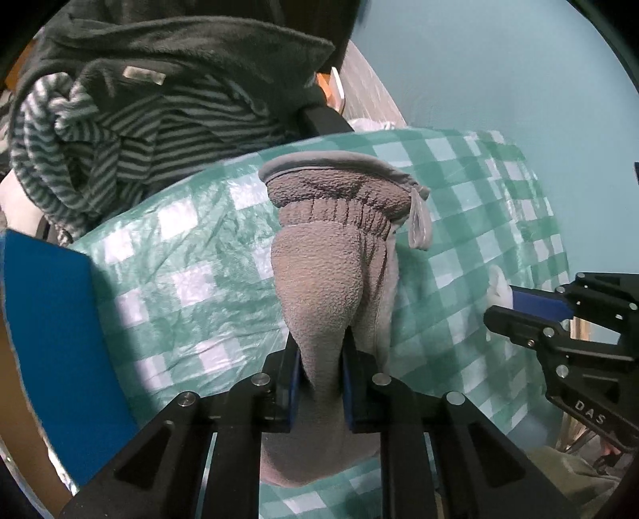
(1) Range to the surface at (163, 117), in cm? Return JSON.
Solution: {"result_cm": 26.1}
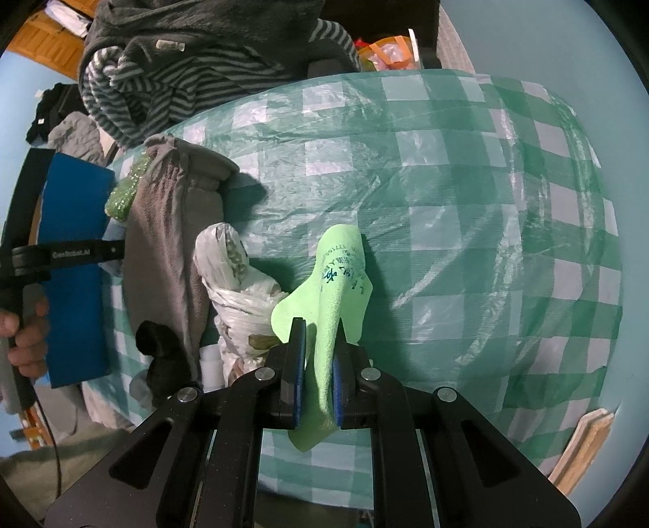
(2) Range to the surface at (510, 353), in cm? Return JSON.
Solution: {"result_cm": 12.4}
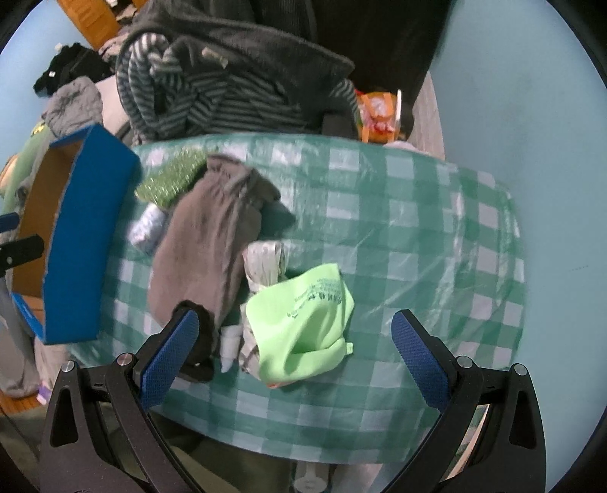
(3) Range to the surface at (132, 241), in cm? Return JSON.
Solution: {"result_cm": 21.7}
